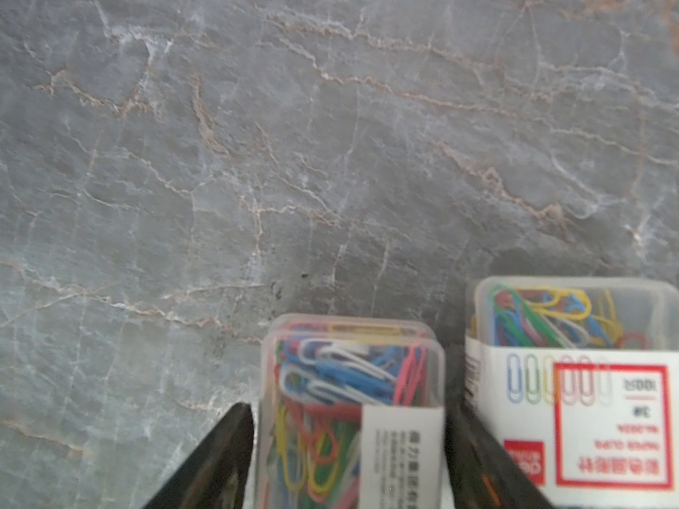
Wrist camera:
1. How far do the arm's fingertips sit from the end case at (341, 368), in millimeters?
23
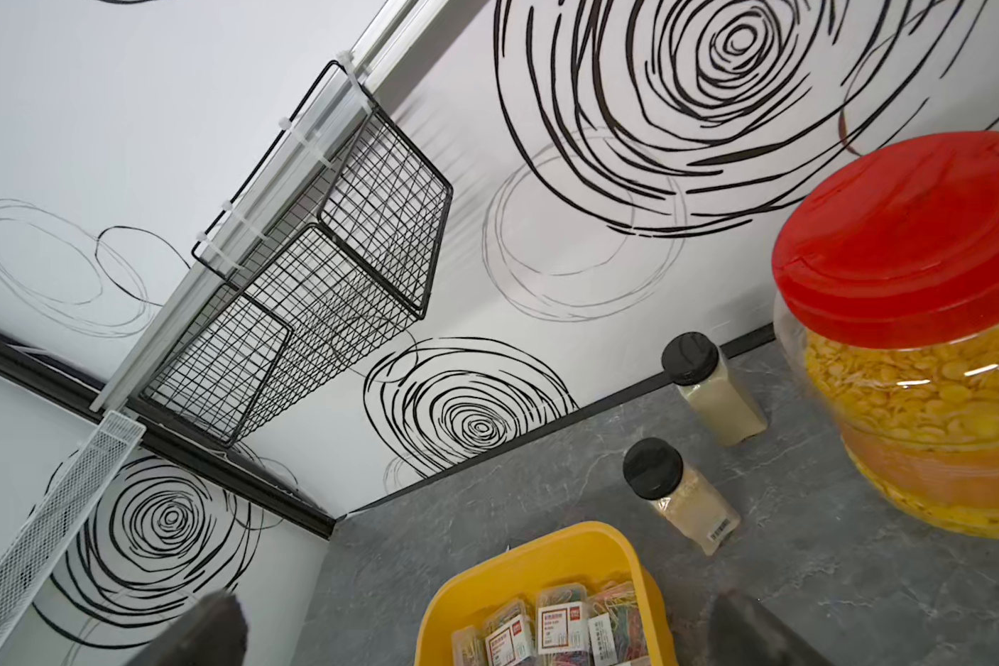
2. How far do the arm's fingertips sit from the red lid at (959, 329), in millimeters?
232
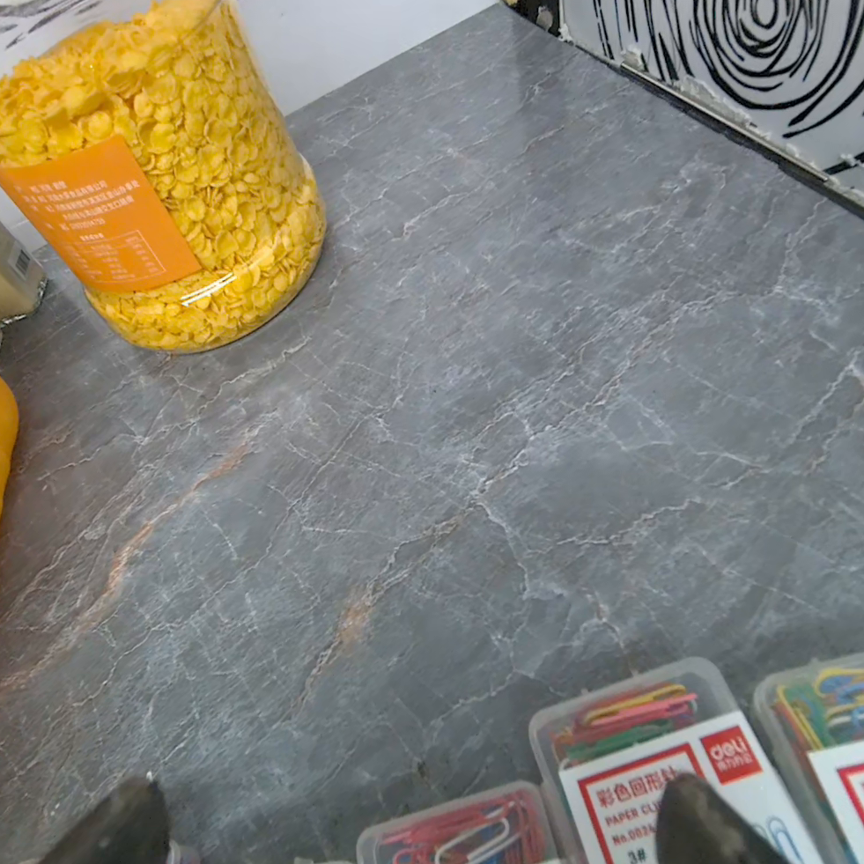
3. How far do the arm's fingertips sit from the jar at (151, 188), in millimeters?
241
